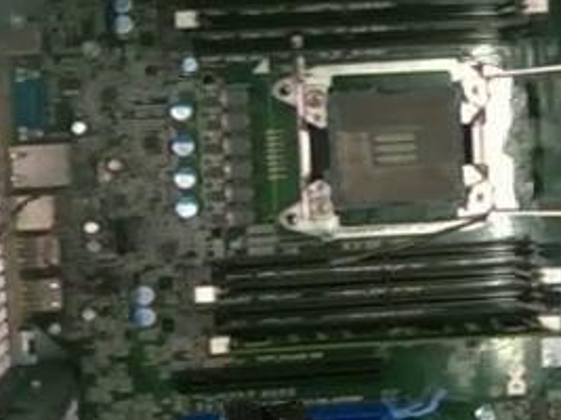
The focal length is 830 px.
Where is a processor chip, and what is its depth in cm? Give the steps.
Pixel: (393, 139)
Endpoints: (331, 149), (463, 141)
Span in pixels = sqrt((463 - 331)^2 + (149 - 141)^2) = 132 px
True span: about 5.8 cm
Distance from the camera = focal length * true span / span in pixels = 830 * 5.8 / 132 = 36.5 cm
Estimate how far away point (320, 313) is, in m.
0.359
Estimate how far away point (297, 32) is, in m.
0.357
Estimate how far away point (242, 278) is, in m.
0.355
